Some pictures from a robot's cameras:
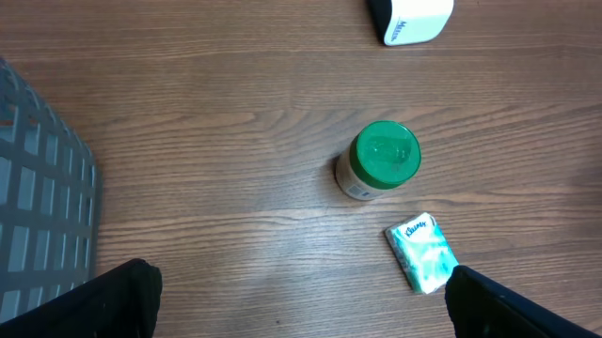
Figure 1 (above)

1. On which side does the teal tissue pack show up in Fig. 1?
Right
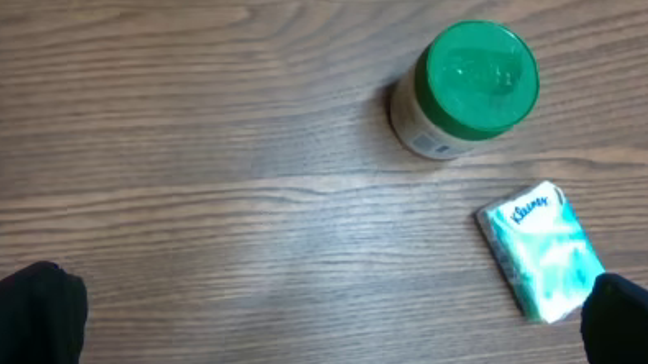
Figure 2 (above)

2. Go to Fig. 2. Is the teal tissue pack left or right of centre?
Right
